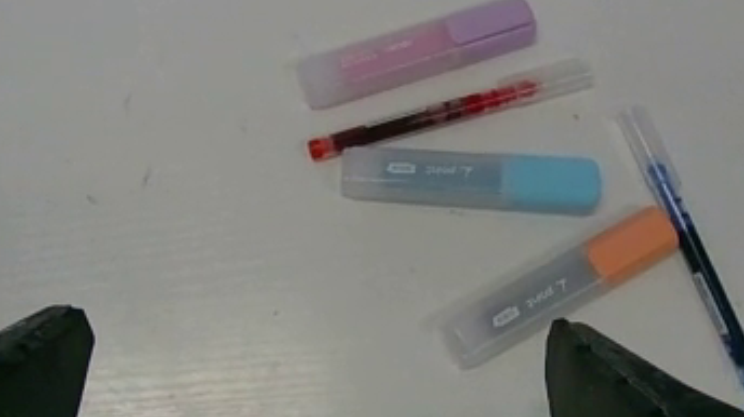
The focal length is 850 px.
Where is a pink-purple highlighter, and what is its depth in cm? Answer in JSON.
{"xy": [498, 27], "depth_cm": 40.3}
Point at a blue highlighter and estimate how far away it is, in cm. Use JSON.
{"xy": [377, 176], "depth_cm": 38.4}
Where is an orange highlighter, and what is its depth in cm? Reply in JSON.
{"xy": [574, 275], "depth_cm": 37.5}
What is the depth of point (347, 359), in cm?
37.2
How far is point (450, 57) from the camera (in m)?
0.403
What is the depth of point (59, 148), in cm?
39.1
